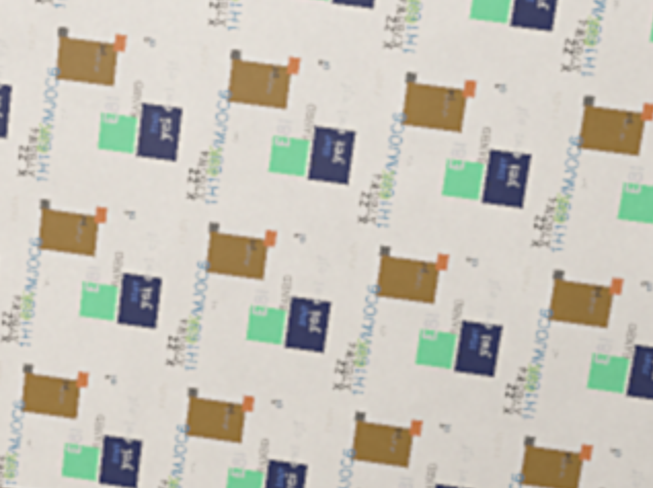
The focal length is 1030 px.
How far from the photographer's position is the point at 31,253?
0.369m

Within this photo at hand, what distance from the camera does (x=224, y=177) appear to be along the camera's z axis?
36.6cm

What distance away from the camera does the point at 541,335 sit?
14.75 inches

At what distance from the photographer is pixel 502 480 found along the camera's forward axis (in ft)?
1.253

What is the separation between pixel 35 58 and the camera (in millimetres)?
359
